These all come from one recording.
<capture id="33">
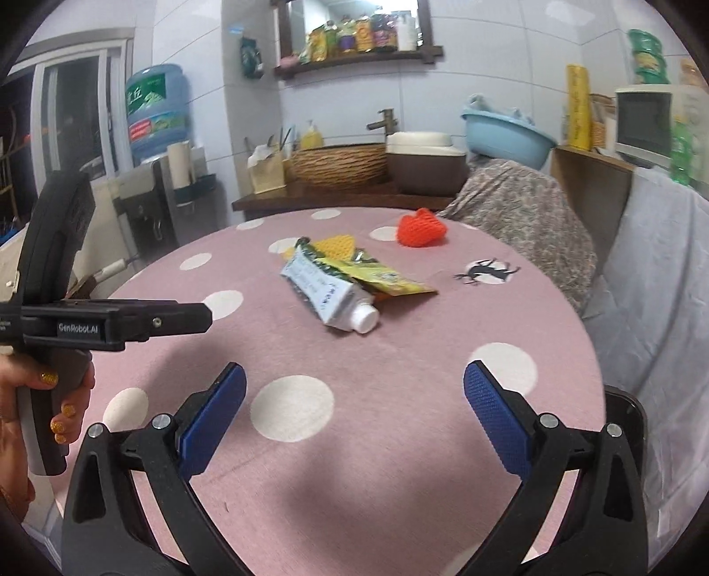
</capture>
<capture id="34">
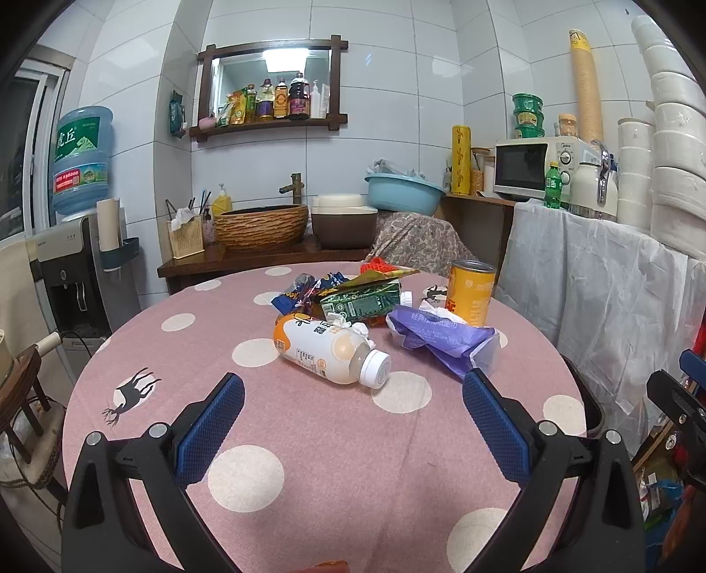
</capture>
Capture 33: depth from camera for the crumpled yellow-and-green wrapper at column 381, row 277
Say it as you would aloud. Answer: Two hundred eighty-seven millimetres
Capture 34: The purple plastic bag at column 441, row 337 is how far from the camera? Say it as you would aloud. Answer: Two hundred ninety-one millimetres
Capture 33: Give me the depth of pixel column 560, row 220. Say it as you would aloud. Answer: Six hundred thirty-four millimetres
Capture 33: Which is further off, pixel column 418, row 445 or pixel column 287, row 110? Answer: Pixel column 287, row 110
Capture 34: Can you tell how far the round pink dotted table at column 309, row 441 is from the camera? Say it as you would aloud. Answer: Two hundred twenty-two millimetres
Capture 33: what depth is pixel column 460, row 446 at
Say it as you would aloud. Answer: One hundred sixty-three millimetres
